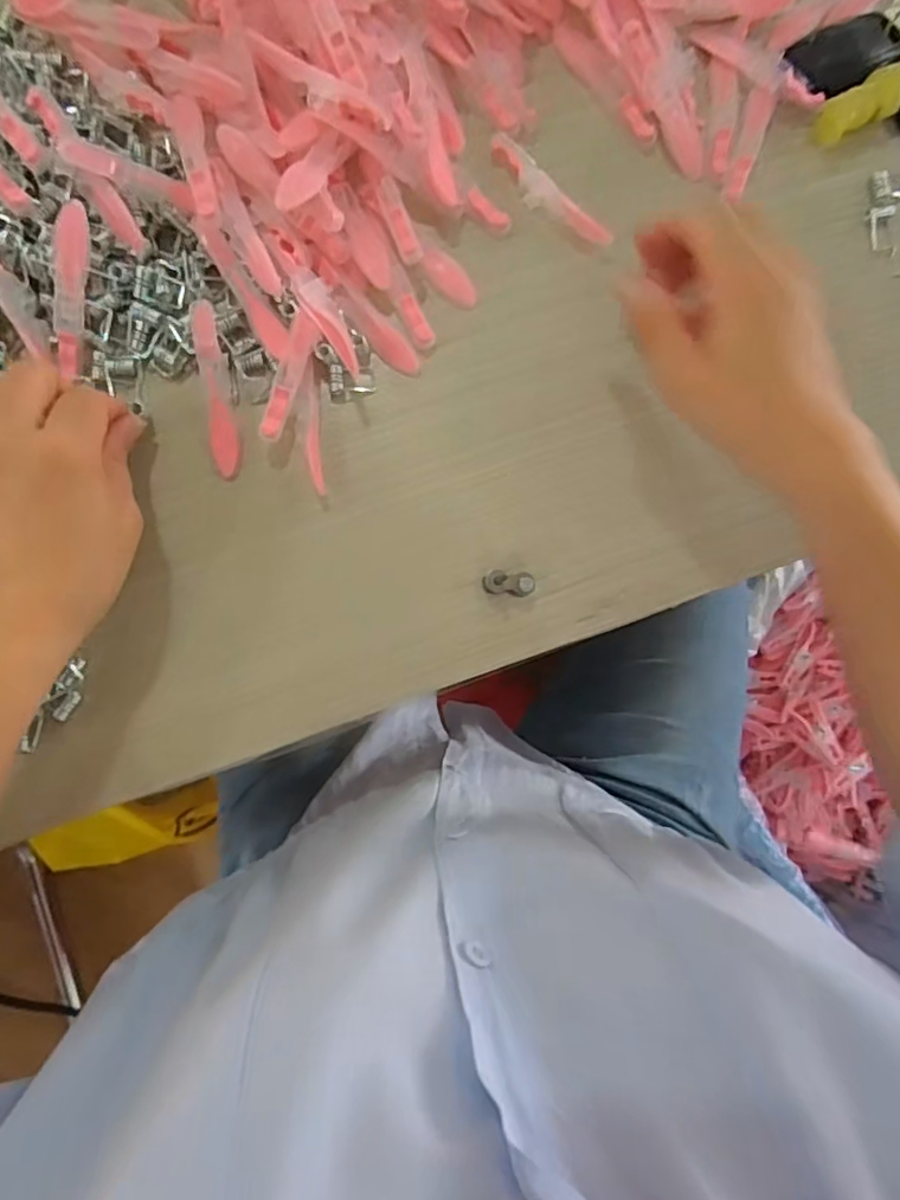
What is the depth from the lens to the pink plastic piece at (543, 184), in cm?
34.7
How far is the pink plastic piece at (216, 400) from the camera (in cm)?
32.0
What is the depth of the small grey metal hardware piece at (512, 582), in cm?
32.5
